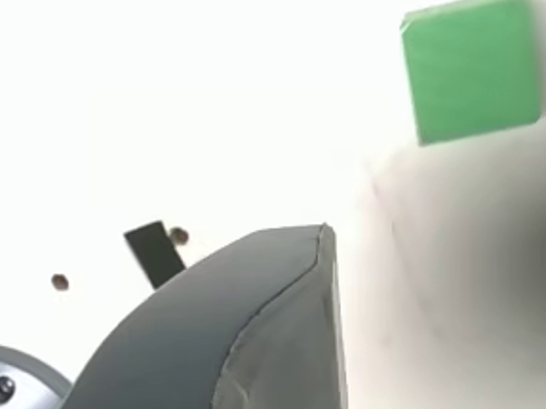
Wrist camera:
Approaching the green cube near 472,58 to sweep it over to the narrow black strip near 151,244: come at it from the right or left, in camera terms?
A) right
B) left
A) right
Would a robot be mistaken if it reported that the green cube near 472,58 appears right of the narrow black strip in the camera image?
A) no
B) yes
A) no
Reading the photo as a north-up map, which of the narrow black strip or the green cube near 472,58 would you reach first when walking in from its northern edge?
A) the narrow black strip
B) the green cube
B) the green cube
